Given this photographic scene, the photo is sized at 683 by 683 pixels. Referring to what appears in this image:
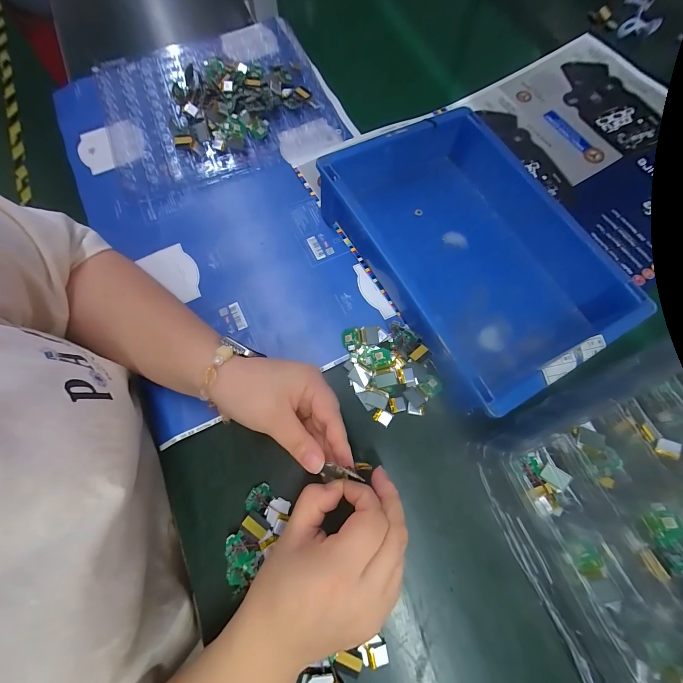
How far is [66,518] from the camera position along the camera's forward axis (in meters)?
0.162

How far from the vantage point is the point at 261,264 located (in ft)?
1.173

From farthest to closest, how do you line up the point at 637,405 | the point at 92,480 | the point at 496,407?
the point at 637,405, the point at 496,407, the point at 92,480

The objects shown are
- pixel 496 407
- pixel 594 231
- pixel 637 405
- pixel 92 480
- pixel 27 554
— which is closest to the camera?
pixel 27 554

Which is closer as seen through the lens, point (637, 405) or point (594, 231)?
point (637, 405)

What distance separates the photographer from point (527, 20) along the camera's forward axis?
729 millimetres

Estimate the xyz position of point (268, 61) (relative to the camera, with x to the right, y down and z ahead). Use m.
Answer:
(-0.107, -0.412, 0.446)

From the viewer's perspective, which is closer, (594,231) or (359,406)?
(359,406)

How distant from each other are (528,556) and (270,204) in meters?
0.443

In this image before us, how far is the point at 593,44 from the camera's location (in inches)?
19.65

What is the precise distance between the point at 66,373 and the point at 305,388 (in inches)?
6.19

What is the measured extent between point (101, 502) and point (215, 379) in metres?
0.100

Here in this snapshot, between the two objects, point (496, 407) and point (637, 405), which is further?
point (637, 405)

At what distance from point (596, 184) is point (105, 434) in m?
0.633

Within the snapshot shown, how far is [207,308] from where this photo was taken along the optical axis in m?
0.334

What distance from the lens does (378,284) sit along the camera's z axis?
0.345 m

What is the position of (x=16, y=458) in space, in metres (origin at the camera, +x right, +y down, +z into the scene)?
(-0.166, 0.060, 0.151)

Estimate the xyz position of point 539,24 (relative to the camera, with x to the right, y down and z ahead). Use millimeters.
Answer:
(481, -767, 741)

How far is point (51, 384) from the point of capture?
0.588 ft

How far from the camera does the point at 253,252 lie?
1.178 ft

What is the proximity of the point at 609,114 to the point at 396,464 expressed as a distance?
601mm

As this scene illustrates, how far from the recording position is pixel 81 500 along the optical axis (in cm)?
17.0

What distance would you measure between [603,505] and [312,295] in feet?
1.057
